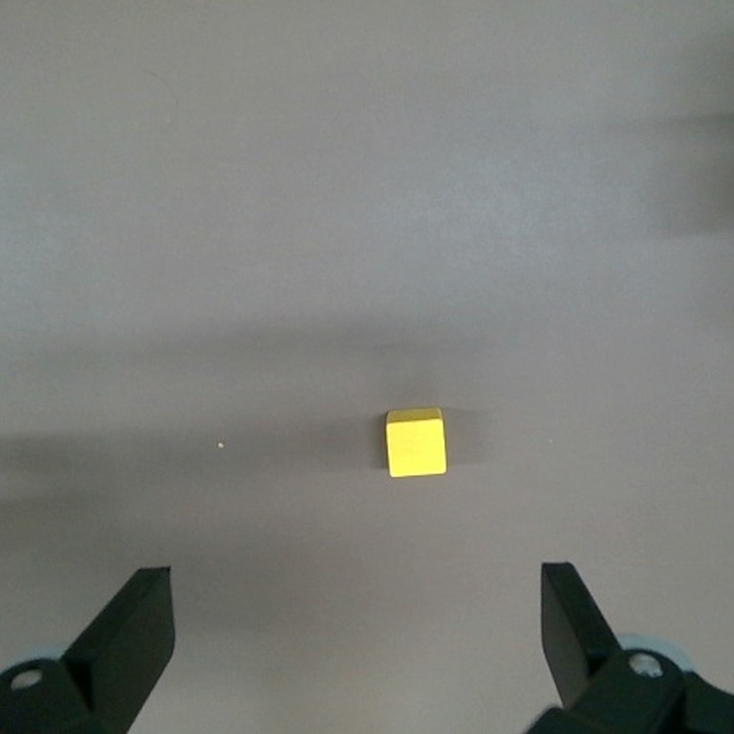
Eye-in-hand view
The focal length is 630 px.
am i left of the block yes
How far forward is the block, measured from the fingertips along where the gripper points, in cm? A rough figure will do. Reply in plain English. The block lies ahead of the gripper tips, along the gripper axis, by 38 cm.
